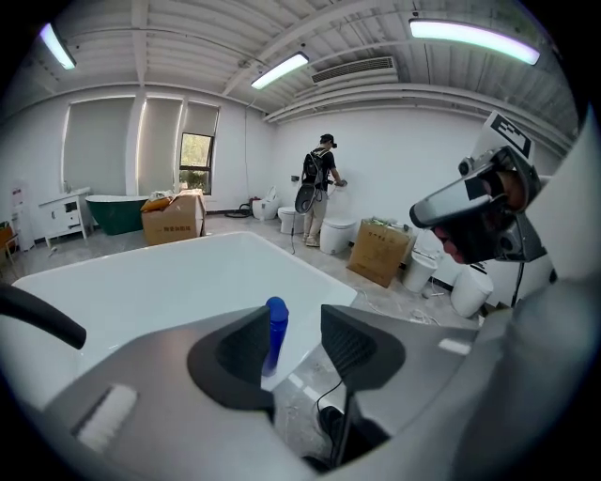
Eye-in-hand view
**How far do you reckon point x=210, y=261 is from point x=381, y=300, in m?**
I get 1.54 m.

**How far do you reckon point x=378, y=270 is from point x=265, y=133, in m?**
I get 4.06 m.

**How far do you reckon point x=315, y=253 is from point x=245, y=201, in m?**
I get 2.57 m.

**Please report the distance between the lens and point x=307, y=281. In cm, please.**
Maybe 58 cm.

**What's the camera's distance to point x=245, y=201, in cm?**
362 cm.

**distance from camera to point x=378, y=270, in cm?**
I'd say 147 cm.

